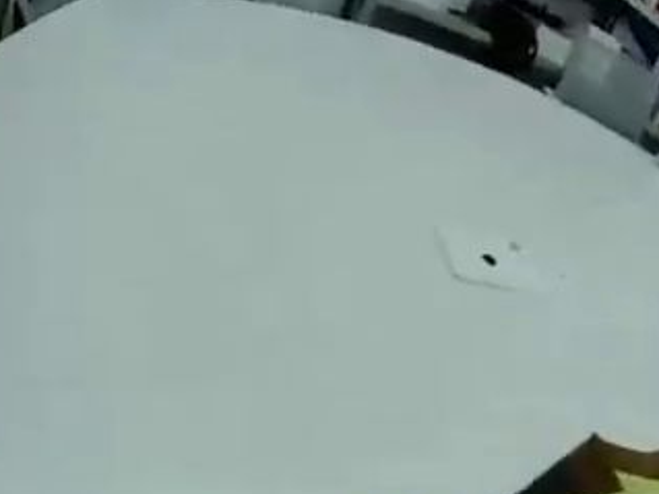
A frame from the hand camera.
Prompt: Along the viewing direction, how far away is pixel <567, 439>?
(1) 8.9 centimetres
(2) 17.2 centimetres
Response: 2

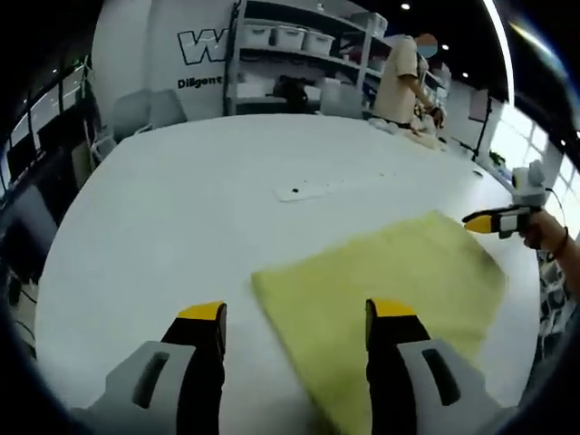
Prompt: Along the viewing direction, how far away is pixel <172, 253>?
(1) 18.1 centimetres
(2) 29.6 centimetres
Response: 1

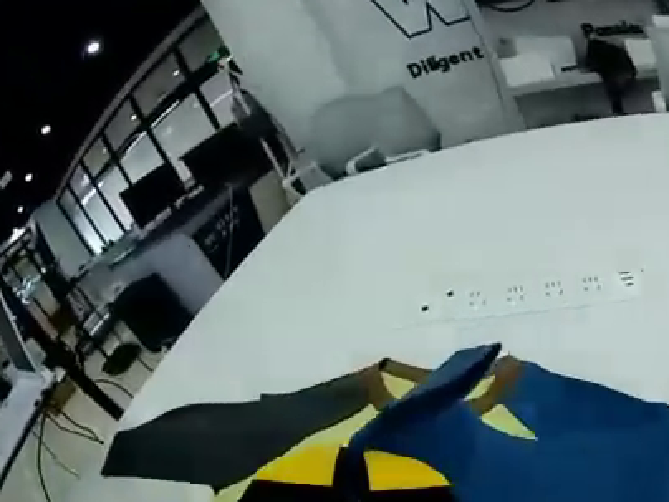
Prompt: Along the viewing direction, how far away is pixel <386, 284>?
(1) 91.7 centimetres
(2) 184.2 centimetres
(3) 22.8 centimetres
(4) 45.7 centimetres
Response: 4

